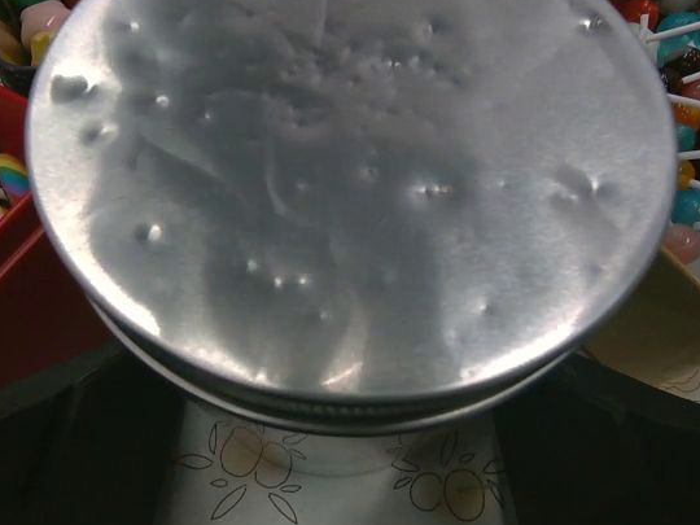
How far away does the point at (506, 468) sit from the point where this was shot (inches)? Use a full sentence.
Seen from the camera, the point at (506, 468) lies at a depth of 4.9 inches.

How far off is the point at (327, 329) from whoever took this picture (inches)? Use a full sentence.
Measured from the camera, the point at (327, 329) is 2.0 inches away.

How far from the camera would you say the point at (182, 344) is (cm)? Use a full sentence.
Along the camera's viewing axis, the point at (182, 344) is 5.1 centimetres out.

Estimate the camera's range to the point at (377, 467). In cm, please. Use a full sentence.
From the lens, the point at (377, 467) is about 13.8 centimetres away.

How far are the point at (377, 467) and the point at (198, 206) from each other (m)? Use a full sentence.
distance from the point at (377, 467) to the point at (198, 206) is roughly 0.104 metres

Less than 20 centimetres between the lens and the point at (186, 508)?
Yep

